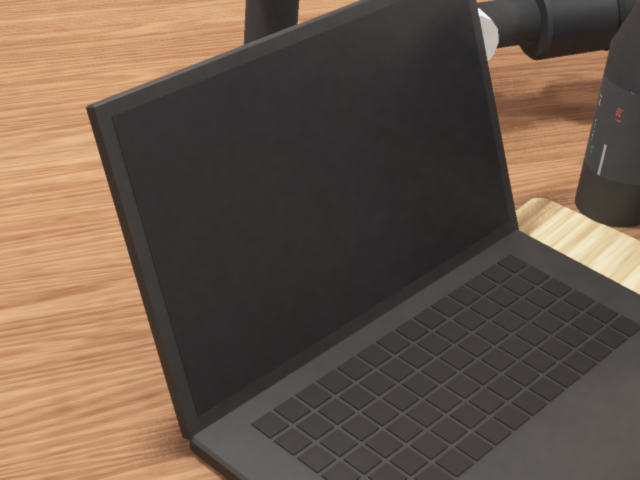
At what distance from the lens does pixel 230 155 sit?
2.403ft

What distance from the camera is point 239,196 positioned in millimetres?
740

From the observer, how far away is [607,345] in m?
0.828

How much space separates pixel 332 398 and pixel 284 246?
9.8 centimetres

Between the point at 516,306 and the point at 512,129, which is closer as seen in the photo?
the point at 516,306

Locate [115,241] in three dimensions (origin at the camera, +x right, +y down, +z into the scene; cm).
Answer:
(-14.8, 0.1, 90.3)

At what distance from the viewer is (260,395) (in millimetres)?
762

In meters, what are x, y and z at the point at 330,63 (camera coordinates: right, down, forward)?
(0.007, -0.111, 0.784)

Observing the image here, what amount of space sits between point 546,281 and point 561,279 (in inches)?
0.47

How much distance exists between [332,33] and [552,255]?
0.816ft

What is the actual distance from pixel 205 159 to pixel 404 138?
17.2cm

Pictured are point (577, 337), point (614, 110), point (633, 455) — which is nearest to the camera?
point (633, 455)

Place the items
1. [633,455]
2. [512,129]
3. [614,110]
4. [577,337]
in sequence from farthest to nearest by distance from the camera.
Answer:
[512,129] > [614,110] > [577,337] > [633,455]

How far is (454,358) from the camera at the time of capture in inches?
31.62

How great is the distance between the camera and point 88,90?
108.4 cm

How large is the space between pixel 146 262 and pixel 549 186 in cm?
42.8

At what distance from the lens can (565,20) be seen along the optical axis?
1028 millimetres

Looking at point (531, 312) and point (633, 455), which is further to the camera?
point (531, 312)

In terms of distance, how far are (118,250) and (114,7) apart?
0.410 meters

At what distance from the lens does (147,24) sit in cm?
119.9

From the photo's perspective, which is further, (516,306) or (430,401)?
(516,306)

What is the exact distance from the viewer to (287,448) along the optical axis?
725mm

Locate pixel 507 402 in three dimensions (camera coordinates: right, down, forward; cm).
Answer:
(11.6, 10.1, 77.4)
